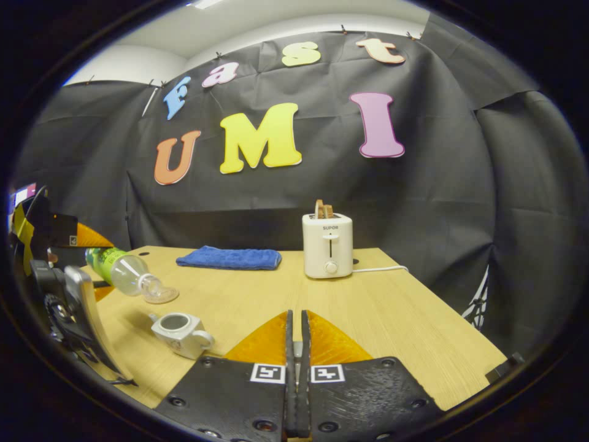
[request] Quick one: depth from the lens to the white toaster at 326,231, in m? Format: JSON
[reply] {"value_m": 0.448}
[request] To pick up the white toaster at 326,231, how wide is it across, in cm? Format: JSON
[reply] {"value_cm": 11.9}
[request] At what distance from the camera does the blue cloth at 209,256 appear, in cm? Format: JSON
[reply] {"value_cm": 60.3}
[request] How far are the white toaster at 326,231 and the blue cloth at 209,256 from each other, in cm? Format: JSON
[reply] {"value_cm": 41.2}
